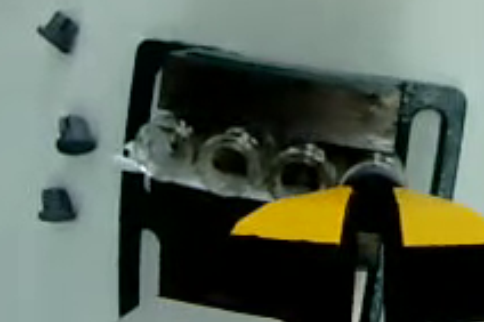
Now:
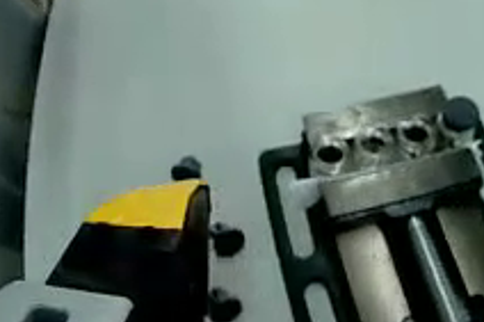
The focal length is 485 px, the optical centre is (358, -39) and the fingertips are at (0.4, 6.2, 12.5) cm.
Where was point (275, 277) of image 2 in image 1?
[112, 197]
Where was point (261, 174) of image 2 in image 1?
[135, 67]
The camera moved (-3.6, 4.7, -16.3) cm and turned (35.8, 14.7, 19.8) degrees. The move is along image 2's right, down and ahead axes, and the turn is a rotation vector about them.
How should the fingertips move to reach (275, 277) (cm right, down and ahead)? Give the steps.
Match in image 1: (112, 197)
Lens distortion: too large to triangulate
Depth by eye ≈ 21.0 cm
Right of the camera ≈ -4.3 cm
Down from the camera ≈ 16.4 cm
From the fingertips = (right, down, depth) - fingertips = (-4.3, 16.4, 21.0) - (0.4, 6.2, 12.5) = (-4.7, 10.2, 8.5) cm
Between the fingers? no
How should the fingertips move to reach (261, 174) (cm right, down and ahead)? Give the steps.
Match in image 1: (135, 67)
Lens distortion: noticeable, but triangulation still works here
Corrected for the turn = (135, 67) rotated by (-35.8, -14.7, -19.8) degrees = (-80, 795)
Shift in y = 795 - 174 = 621 px
Pixels from centre = 795 - (-39) = 834 px
Depth = (focal length · move down - pixels from centre · move ahead) / shift = (485 · 4.7 - 834 · (-16.3)) / 621 = (2279.5 - (-13594.2)) / 621 = 15873.7 / 621 = 25.6 cm
Right of the camera ≈ -5.6 cm
Down from the camera ≈ 12.3 cm
From the fingertips = (right, down, depth) - fingertips = (-5.6, 12.3, 25.6) - (0.4, 6.2, 12.5) = (-6.0, 6.1, 13.1) cm
Between the fingers? no
